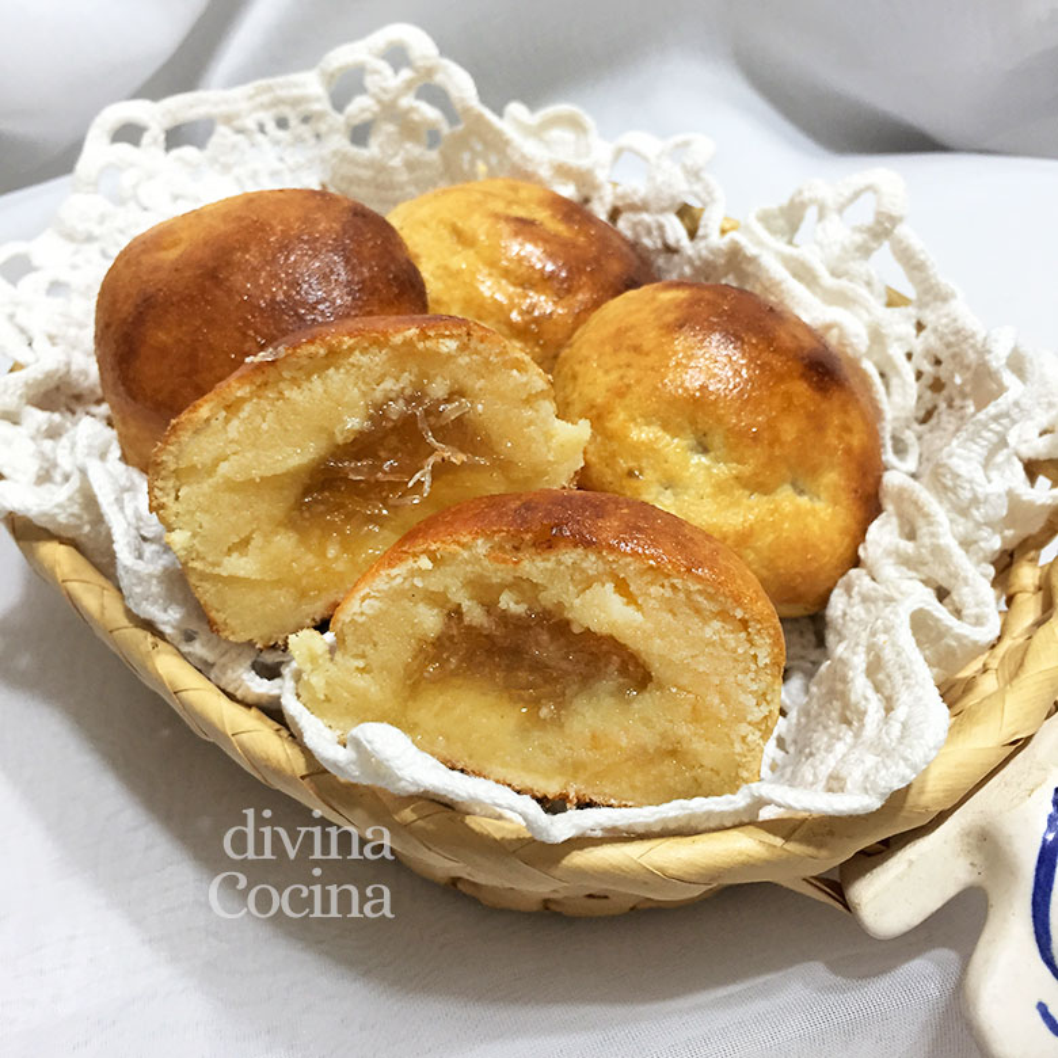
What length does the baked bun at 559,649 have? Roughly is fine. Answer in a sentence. A ruler laid along the baked bun at 559,649 would read about 3 in.
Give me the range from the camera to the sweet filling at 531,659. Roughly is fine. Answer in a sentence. Measured from the camera, the sweet filling at 531,659 is 11 in away.
